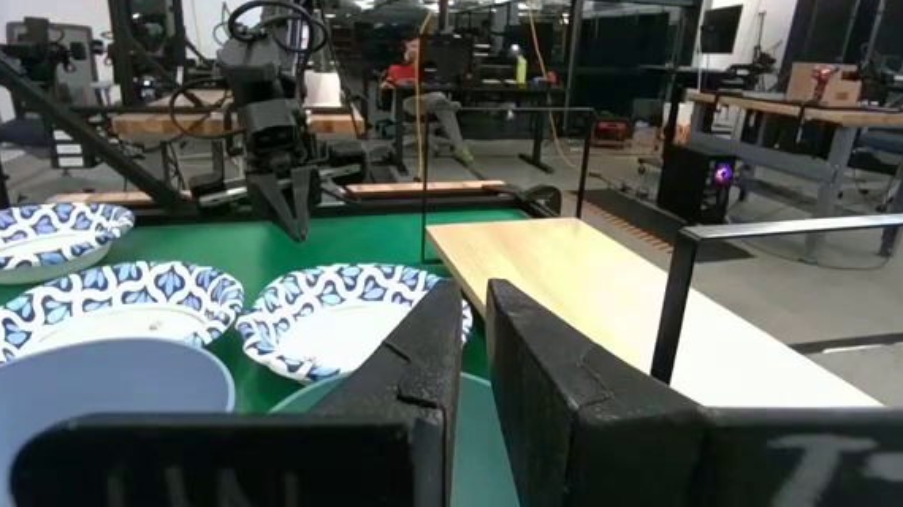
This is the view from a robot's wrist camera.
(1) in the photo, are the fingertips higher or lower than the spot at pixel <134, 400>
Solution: higher
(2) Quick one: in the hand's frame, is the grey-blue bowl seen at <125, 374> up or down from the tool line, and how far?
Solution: 13.2 centimeters down
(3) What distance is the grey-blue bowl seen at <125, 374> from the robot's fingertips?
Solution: 27.6 centimeters
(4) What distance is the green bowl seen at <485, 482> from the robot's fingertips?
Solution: 19.9 centimeters
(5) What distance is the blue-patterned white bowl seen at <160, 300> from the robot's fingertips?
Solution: 44.3 centimeters
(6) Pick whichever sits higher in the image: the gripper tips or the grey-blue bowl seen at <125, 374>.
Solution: the gripper tips
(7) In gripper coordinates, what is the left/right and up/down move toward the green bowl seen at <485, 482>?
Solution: 1.6 centimeters to the right, 16.7 centimeters down
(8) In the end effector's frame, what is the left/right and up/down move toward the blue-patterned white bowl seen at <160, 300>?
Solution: 26.1 centimeters to the left, 17.5 centimeters down
